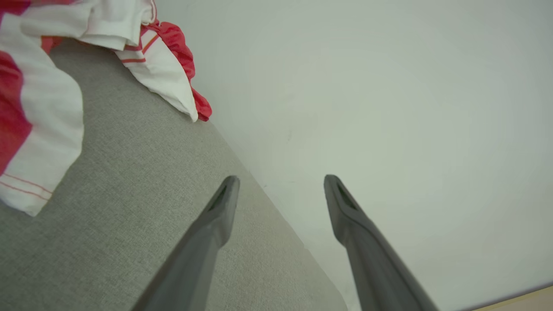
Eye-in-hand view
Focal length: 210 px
Query: Need depth of the surface at column 61, row 202 from the camera.
Options: 19 centimeters | 27 centimeters | 13 centimeters
Result: 13 centimeters
Query: Looking at this photo, what's the depth of the surface at column 299, row 291?
Options: 36 centimeters | 22 centimeters | 8 centimeters | 14 centimeters
Result: 36 centimeters
Query: In this picture, how far from the camera is the surface at column 113, row 160?
Options: 17 centimeters | 38 centimeters | 26 centimeters
Result: 17 centimeters
Query: What depth does the camera see the surface at column 308, row 90 at?
Options: 60 centimeters | 109 centimeters
Result: 60 centimeters
Query: please estimate depth for the surface at column 284, row 196
Options: 41 centimeters | 77 centimeters | 11 centimeters | 22 centimeters
Result: 77 centimeters
